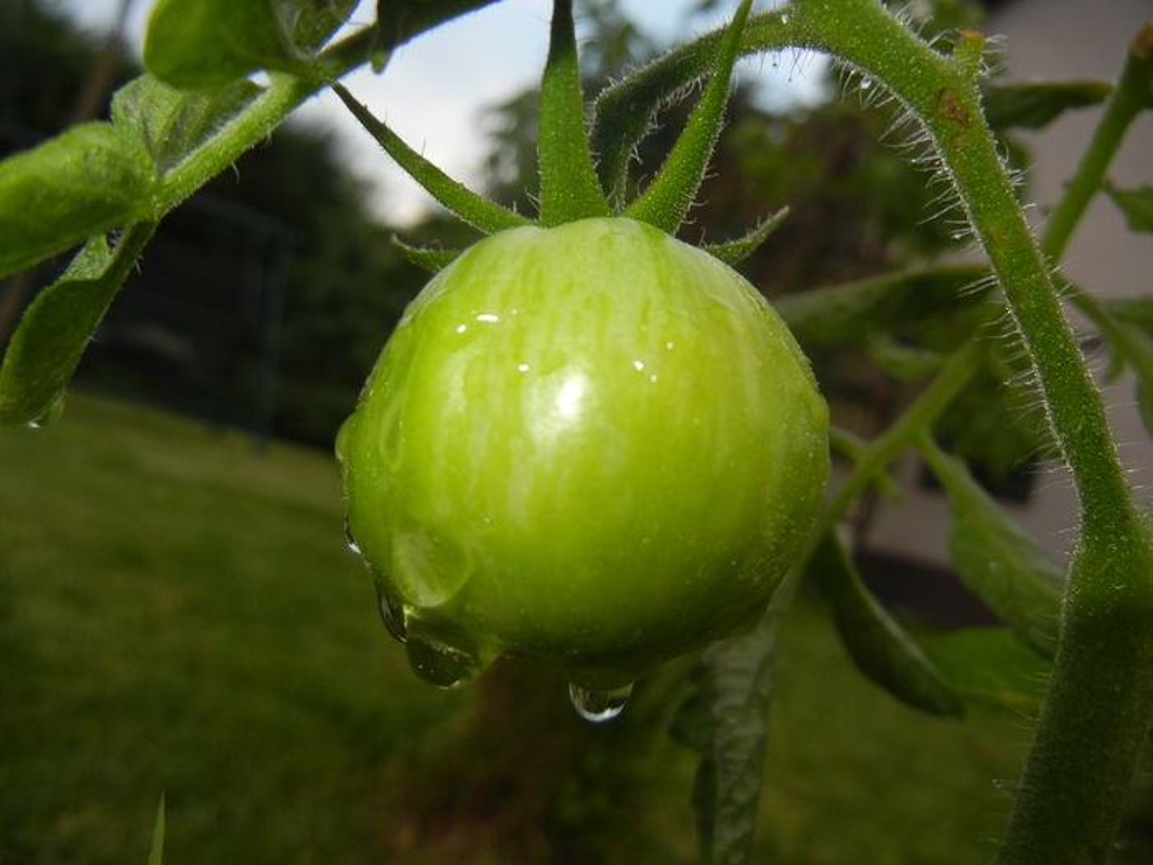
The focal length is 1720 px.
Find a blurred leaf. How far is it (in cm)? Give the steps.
Pixel: (878, 303)
Edge pixels: (786, 322), (989, 284)
Size in pixels = √((989 − 786)² + (322 − 284)²) = 207 px
Physical size ≈ 2.8 cm
Depth = focal length × physical size ÷ size in pixels = 1720 × 2.8 ÷ 207 = 23.3 cm
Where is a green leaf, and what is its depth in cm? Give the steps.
Pixel: (728, 735)
Edge pixels: (715, 860), (781, 587)
Size in pixels = √((781 − 715)² + (860 − 587)²) = 281 px
Physical size ≈ 3.1 cm
Depth = focal length × physical size ÷ size in pixels = 1720 × 3.1 ÷ 281 = 19.0 cm
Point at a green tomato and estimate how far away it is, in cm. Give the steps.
Pixel: (582, 455)
Edge pixels: (374, 570), (793, 340)
Size in pixels = √((793 − 374)² + (570 − 340)²) = 478 px
Physical size ≈ 3.7 cm
Depth = focal length × physical size ÷ size in pixels = 1720 × 3.7 ÷ 478 = 13.3 cm
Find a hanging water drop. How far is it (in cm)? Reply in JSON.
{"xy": [440, 661], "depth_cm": 14.3}
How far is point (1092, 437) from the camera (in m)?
0.14
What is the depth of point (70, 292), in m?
0.13
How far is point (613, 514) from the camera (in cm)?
13.1
